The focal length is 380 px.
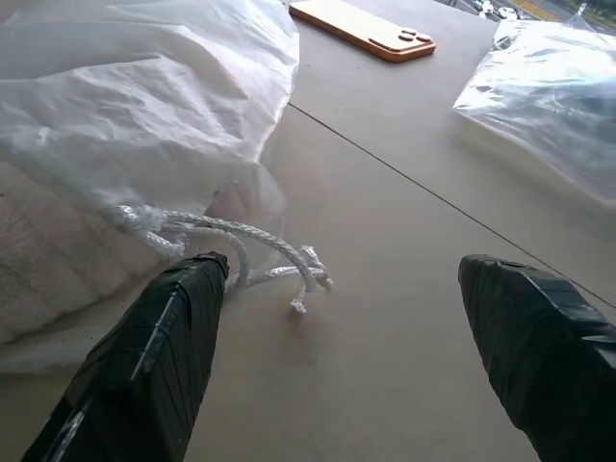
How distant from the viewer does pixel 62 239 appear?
0.112 m

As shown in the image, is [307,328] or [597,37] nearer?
[307,328]

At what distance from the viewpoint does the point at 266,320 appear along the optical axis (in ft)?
0.452

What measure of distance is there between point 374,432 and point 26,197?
0.393 ft

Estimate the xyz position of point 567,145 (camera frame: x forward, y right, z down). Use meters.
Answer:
(0.215, 0.151, -0.049)

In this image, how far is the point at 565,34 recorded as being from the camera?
297 mm

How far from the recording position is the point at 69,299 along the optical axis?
122mm

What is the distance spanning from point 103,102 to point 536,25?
36.2 cm

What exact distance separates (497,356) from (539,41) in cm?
30.1

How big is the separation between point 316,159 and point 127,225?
0.137 meters

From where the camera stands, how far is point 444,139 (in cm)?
24.5

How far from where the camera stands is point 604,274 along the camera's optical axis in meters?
0.174

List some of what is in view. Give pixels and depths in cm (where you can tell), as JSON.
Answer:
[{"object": "towel", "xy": [48, 261], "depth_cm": 11.5}, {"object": "twisted white cord", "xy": [261, 245]}]

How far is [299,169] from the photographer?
20.8 cm

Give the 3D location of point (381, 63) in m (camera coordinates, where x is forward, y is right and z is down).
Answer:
(0.332, 0.069, -0.147)

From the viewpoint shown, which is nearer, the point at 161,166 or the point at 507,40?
the point at 161,166

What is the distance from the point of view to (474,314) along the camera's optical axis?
93mm
